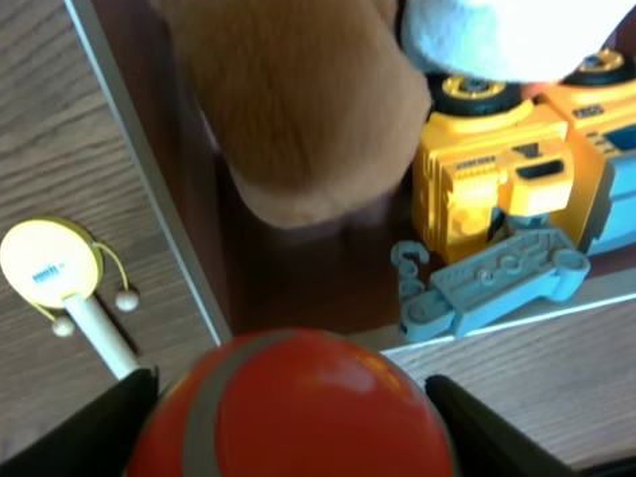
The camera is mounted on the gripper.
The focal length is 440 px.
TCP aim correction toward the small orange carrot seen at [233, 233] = Not found.
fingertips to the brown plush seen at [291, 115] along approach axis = 56 mm.
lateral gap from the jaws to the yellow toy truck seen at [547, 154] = 84 mm to the right.
